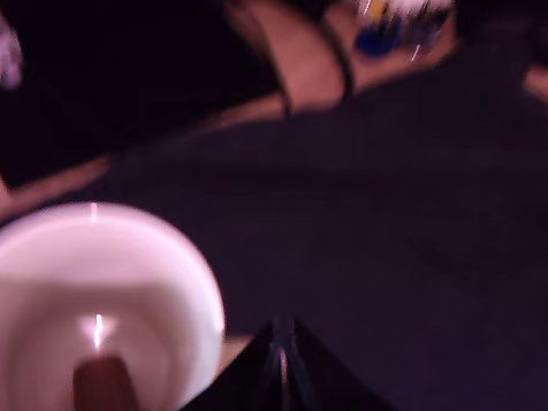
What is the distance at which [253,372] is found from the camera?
0.10 m

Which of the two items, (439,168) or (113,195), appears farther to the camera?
(439,168)

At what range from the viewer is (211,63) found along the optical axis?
0.34 meters

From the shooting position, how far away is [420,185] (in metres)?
0.29

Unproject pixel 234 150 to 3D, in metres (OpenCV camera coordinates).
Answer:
(-0.020, -0.028, 0.265)

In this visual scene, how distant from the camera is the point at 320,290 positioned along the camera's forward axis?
25.8 cm

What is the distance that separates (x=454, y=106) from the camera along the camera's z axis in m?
0.32

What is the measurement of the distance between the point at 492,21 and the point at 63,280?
37.7 centimetres

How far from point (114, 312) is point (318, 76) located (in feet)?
0.75

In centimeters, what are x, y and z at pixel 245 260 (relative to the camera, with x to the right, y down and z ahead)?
(-1.4, 2.7, 25.5)

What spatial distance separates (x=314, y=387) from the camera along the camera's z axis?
91 mm

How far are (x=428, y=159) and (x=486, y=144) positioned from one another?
0.133 feet

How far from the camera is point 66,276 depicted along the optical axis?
18.5 centimetres

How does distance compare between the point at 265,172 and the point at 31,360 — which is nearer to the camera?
the point at 31,360

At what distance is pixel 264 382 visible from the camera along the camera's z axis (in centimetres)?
9.3

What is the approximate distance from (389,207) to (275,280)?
0.08 meters

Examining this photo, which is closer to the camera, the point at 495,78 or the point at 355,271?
the point at 355,271

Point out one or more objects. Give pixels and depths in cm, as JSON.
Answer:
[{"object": "cup", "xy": [78, 328], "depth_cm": 20.5}]
